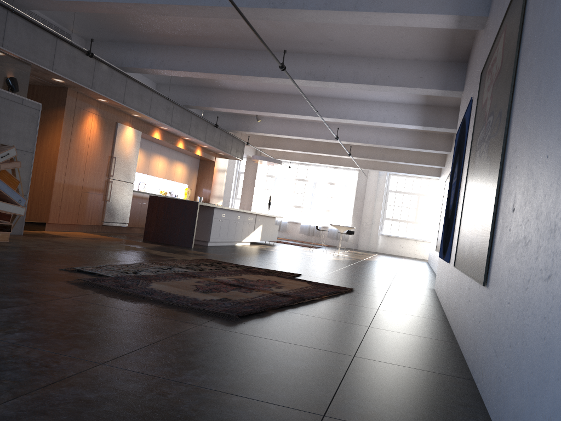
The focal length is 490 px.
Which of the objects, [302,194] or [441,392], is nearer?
[441,392]

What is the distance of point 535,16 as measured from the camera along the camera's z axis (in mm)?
2685

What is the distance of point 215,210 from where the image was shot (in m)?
11.2

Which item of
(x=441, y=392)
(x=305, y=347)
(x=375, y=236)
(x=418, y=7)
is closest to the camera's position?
(x=441, y=392)

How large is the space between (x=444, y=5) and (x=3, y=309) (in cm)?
539

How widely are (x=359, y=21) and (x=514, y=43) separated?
333cm

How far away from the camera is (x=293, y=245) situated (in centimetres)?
1783

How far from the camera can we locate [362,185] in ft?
75.5

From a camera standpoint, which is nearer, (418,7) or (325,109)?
(418,7)

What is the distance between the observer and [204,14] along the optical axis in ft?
21.9

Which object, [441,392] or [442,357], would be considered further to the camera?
[442,357]

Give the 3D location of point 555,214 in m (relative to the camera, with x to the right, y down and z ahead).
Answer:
(0.92, -0.03, 1.75)

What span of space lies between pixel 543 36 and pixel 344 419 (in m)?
2.05

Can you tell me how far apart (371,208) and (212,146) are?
10.4 metres

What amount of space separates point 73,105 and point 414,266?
10.6m

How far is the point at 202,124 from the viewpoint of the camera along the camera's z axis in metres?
13.6

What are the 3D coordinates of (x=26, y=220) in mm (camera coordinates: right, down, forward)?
(-5003, -9, 8821)

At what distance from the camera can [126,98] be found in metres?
10.0

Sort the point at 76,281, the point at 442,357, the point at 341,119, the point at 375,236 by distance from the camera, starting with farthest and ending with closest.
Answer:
the point at 375,236 > the point at 341,119 > the point at 76,281 > the point at 442,357

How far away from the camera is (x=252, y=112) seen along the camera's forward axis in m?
12.5

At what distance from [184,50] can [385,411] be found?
8916mm

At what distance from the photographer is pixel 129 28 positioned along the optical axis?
9041 mm

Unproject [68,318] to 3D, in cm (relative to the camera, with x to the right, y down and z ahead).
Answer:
(-148, 62, 309)
